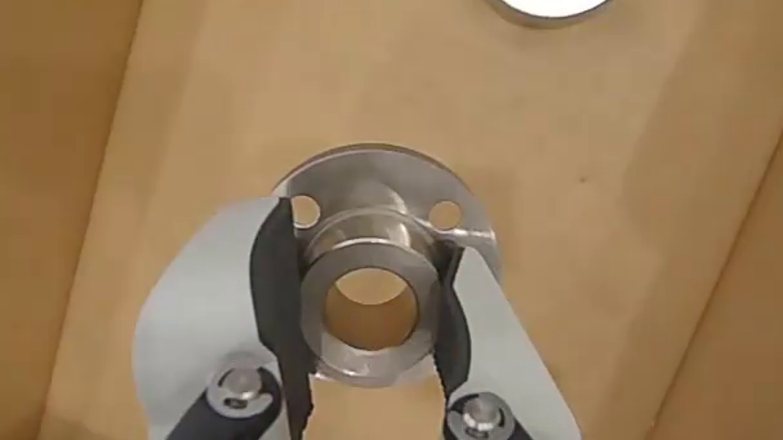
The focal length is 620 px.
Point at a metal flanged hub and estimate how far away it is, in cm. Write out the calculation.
Location: (385, 217)
Edges: (372, 144), (416, 375)
Span in the image = sqrt((416 - 372)**2 + (375 - 144)**2) = 235 px
Actual span ~ 5.0 cm
Distance = focal length * actual span / span in the image = 620 * 5.0 / 235 = 13.2 cm
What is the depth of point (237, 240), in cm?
10.9
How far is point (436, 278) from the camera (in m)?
0.119
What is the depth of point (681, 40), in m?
0.177
